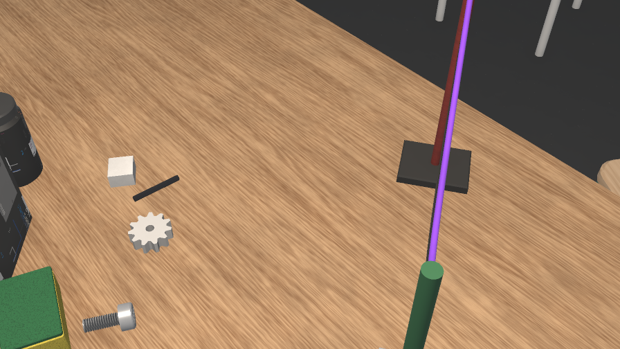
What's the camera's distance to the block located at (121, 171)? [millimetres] 881
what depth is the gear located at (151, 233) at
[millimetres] 811
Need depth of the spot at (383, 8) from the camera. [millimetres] 2403
